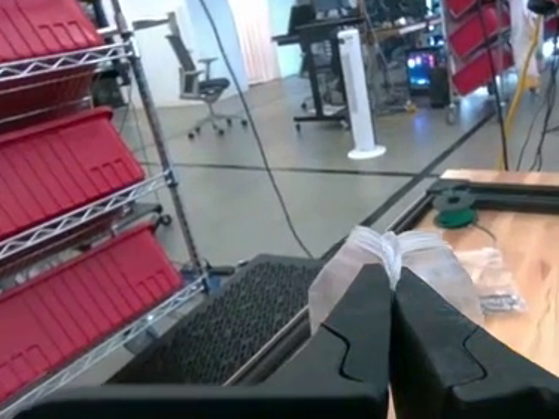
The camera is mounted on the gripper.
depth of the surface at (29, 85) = 113 cm
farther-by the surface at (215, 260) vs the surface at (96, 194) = 138 cm
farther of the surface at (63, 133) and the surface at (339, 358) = The surface at (63, 133)
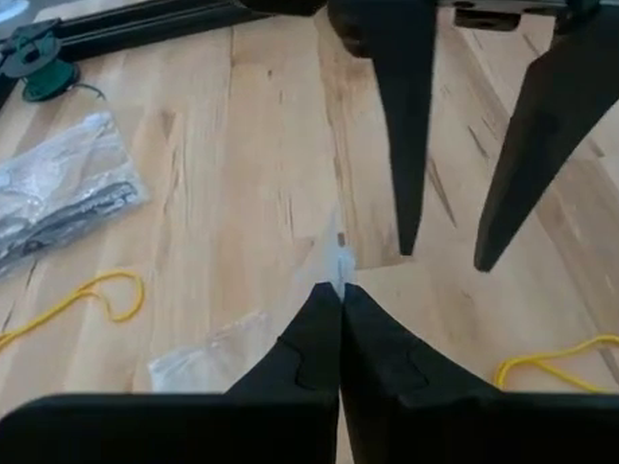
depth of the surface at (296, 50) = 44 cm
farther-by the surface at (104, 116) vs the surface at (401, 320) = 18 cm
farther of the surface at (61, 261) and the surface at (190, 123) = The surface at (190, 123)
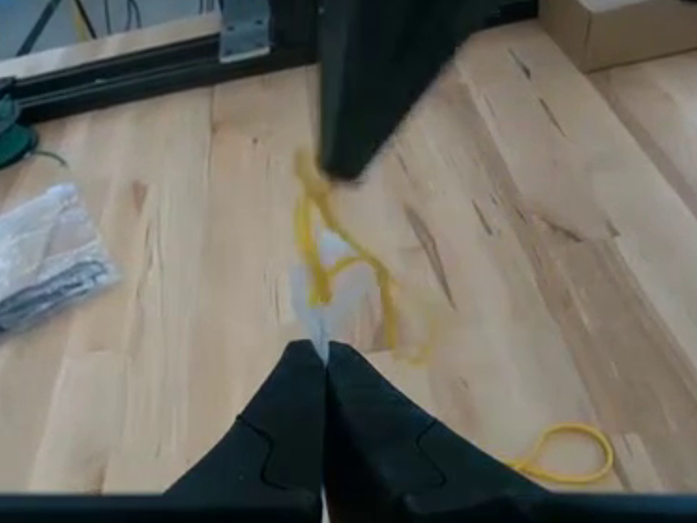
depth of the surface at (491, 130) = 48 cm
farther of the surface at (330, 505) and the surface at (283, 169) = The surface at (283, 169)
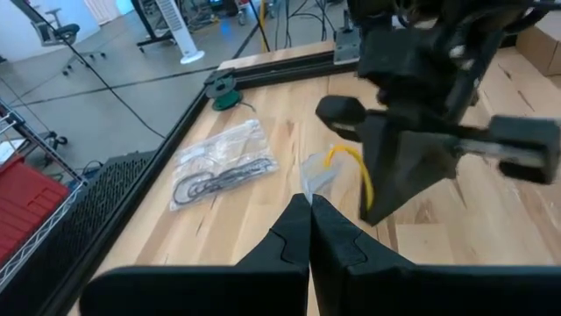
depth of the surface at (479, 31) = 21 cm
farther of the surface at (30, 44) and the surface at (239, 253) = The surface at (30, 44)
